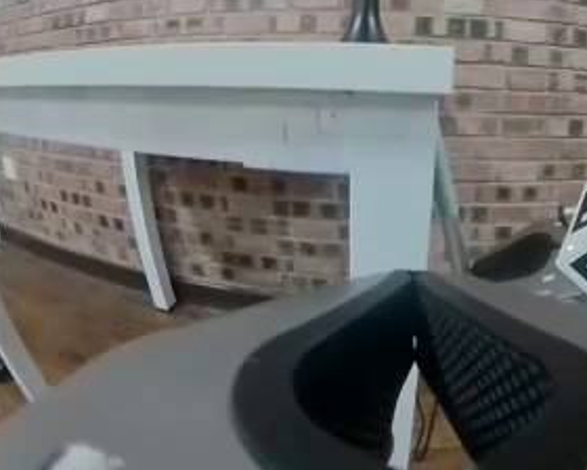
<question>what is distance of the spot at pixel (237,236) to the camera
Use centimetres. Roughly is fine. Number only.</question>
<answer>100</answer>
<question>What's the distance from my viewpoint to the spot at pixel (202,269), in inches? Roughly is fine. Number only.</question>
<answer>44</answer>
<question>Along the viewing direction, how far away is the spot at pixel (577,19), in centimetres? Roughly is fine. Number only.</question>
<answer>43</answer>
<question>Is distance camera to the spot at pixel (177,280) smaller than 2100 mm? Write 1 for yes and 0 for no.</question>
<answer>1</answer>
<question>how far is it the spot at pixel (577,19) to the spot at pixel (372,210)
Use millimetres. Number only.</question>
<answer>826</answer>
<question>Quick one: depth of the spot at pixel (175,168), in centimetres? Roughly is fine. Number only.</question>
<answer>96</answer>
